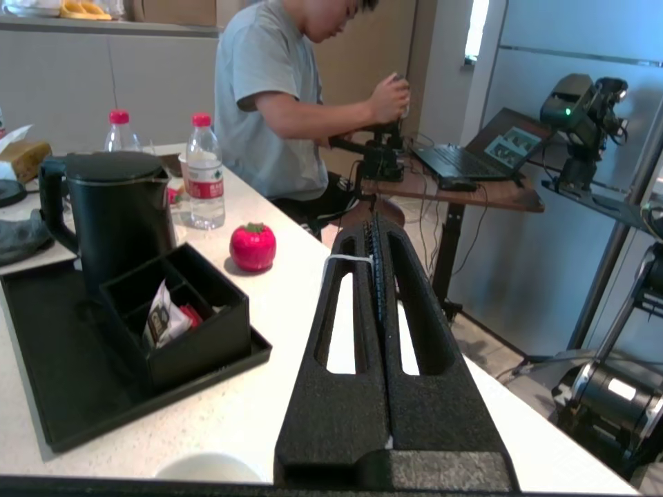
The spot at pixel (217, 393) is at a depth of 499 mm.
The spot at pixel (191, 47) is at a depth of 2196 mm.
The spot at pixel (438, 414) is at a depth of 72 mm.
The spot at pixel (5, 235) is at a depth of 742 mm.
